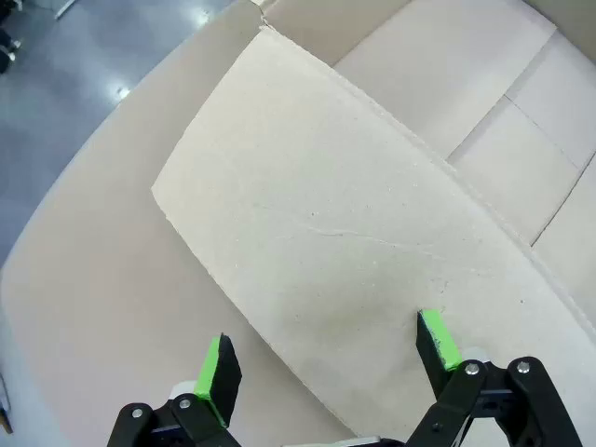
Operator: What's the distance to pixel x=11, y=224 from the camera position in cm?
Robot: 158.8
Operator: I need to know which is nearer the camera, pixel x=566, y=231 or pixel x=66, y=88.
Robot: pixel x=566, y=231
Operator: I'd like to know the distance between pixel x=566, y=231 and pixel x=11, y=224. Answer in cm.
Robot: 244.2
Operator: What is the depth value of pixel x=442, y=18 in cm?
Robot: 25.1
